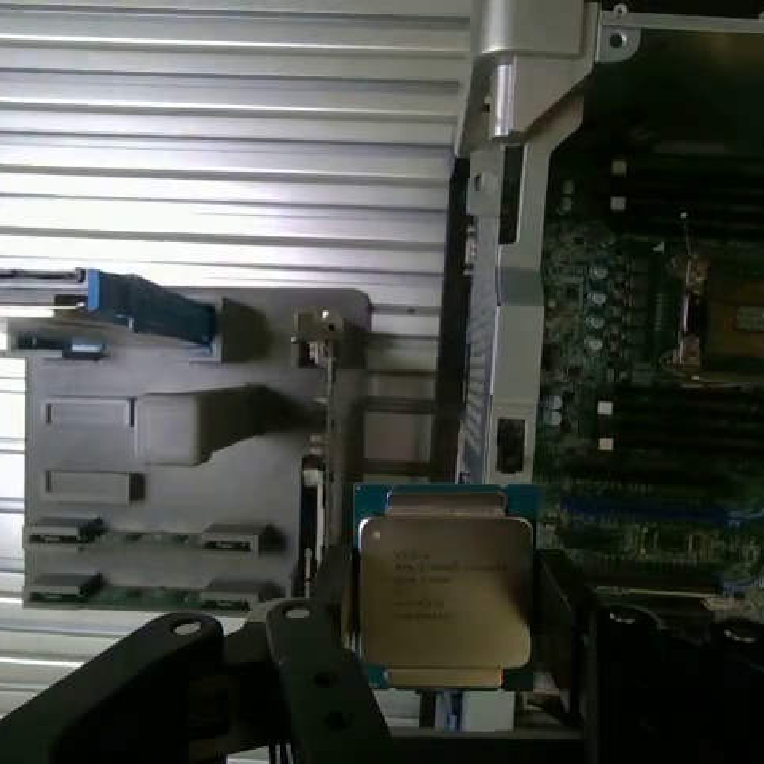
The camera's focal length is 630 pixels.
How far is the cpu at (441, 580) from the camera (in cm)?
13.7
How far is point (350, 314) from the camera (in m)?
0.392
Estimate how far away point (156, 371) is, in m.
0.394
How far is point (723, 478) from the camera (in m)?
0.368
